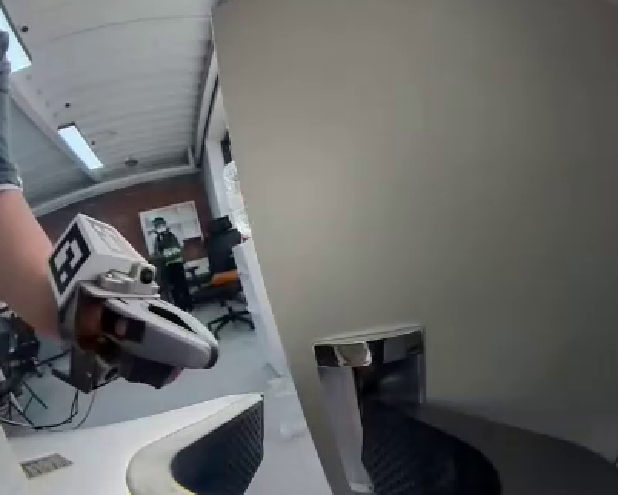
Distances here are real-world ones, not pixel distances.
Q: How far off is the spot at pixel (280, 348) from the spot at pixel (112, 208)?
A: They're about 13.8 ft apart.
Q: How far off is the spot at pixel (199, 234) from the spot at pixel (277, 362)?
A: They're about 11.7 ft apart.
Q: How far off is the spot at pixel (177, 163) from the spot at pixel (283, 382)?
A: They're about 14.3 ft apart.
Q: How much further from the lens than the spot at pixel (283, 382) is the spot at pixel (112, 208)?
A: Roughly 7.6 ft.
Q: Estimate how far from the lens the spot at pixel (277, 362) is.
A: I'd estimate 4.2 ft.
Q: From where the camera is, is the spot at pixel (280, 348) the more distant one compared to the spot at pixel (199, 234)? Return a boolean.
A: false
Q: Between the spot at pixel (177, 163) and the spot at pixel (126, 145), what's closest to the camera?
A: Going with the spot at pixel (126, 145).
